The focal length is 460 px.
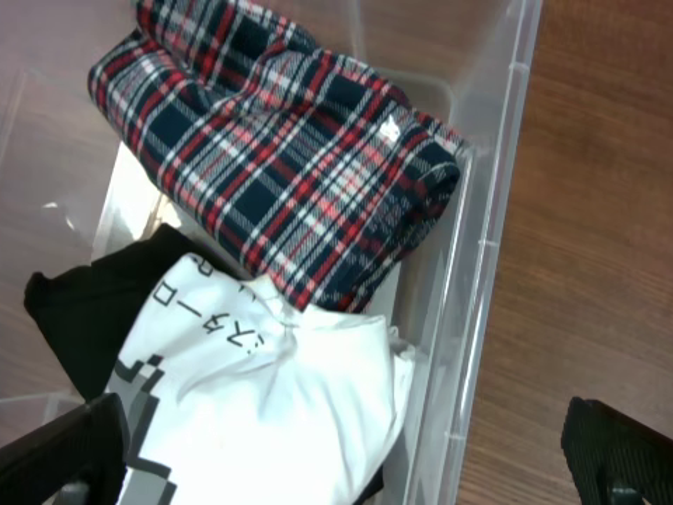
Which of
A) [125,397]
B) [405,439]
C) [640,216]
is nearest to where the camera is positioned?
[125,397]

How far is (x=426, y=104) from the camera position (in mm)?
328

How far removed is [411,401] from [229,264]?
0.146m

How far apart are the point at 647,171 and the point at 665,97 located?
0.059 meters

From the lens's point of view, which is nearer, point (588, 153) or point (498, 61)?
point (498, 61)

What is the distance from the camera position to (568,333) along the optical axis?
30.9 cm

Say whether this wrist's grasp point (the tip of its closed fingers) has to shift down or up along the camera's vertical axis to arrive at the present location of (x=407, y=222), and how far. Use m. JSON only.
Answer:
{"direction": "up", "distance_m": 0.051}

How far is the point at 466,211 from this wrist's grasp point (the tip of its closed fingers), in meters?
0.150

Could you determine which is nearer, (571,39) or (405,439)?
(405,439)

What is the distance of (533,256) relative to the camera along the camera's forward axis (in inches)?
12.48

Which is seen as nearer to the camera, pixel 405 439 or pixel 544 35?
pixel 405 439

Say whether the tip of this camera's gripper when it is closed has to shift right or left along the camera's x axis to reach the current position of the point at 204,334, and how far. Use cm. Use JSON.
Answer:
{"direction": "left", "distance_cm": 7.0}

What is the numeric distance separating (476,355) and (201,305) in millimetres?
133

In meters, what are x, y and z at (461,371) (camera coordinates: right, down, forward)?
(0.052, 0.049, 0.185)

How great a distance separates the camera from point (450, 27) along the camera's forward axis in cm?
27.1

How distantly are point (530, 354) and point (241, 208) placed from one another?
21.7 centimetres

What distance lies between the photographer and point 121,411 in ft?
0.318

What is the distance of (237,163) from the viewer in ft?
0.906

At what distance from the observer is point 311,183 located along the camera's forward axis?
266mm

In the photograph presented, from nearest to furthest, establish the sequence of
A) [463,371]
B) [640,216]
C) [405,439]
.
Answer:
[463,371] < [405,439] < [640,216]

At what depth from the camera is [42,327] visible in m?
0.262

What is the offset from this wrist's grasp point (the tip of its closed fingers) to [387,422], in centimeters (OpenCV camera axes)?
(2.4, 5.8, 15.1)

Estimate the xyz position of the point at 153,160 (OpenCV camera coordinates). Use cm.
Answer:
(-11.3, -5.7, 28.5)

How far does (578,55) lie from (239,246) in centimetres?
28.6

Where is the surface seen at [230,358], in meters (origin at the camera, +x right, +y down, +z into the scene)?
(-0.054, 0.055, 0.238)

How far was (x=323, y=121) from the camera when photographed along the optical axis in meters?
0.270

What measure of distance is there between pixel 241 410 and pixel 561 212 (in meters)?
0.252
